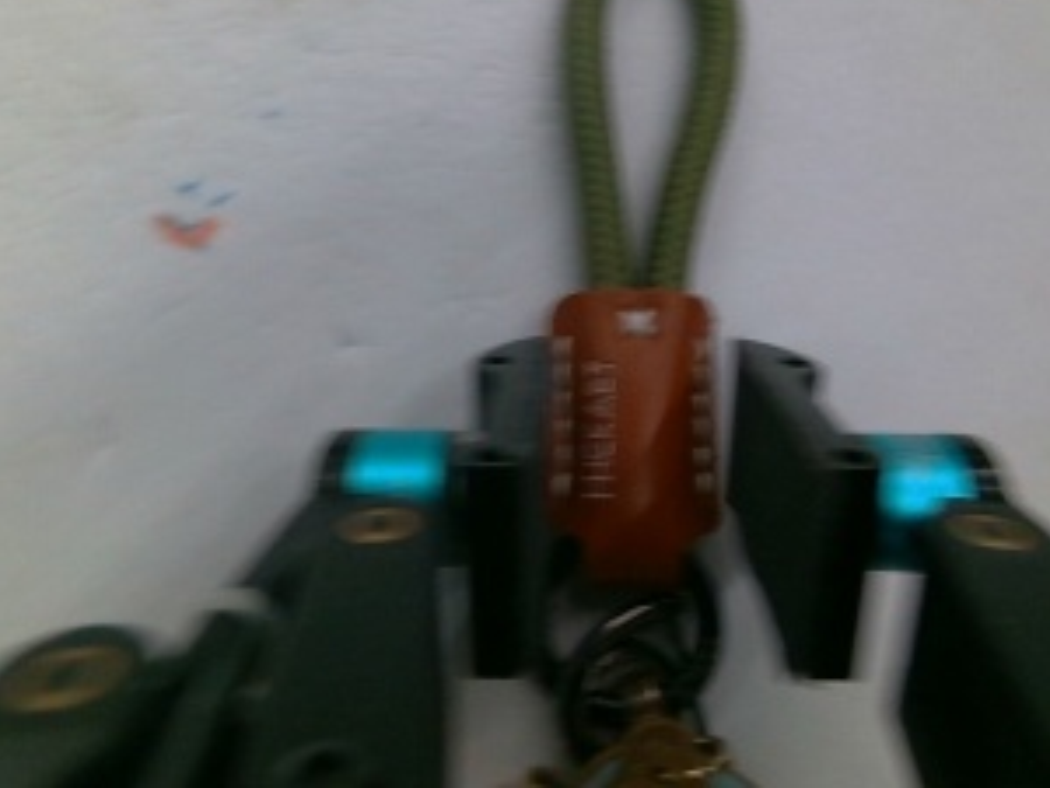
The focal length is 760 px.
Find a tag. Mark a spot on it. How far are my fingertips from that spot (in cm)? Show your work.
Where the fingertips would meet: at (632, 418), depth ≈ 11.4 cm
Tag: at (631, 446), depth ≈ 9.1 cm
Ahead = object depth − fingertip depth = 9.1 − 11.4 = -2.3 cm
Right of the fingertips ≈ -0.2 cm
Down from the fingertips ≈ 0.2 cm
Straight-line distance = √(ahead² + right² + down²) = √((-2.3)² + (-0.2)² + 0.2²) = 2.3 cm
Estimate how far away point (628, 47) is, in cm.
12.5
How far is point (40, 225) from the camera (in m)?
0.112
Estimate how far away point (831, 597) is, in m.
0.076
